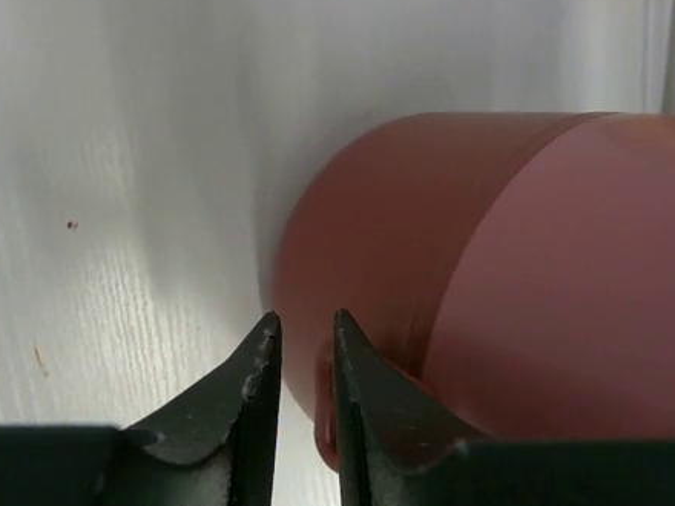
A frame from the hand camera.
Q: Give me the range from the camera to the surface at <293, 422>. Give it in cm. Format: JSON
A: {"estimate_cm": 25.5}
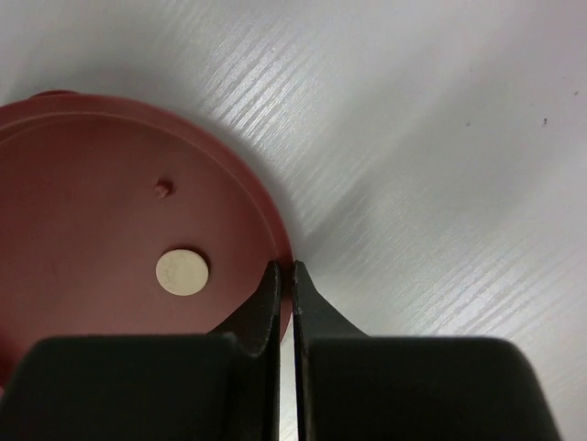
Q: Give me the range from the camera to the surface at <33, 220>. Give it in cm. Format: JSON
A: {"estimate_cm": 14.4}
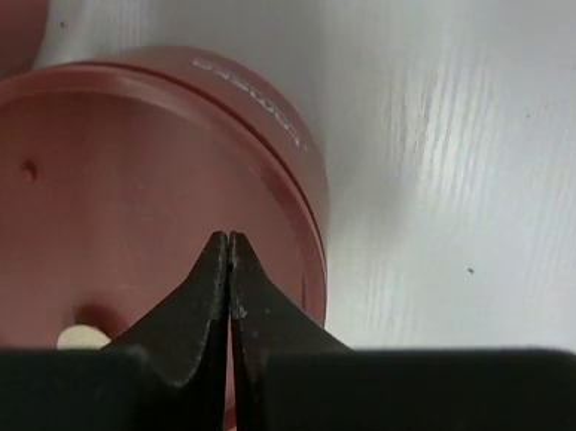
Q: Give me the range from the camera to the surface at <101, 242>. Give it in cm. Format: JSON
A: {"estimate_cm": 19.1}
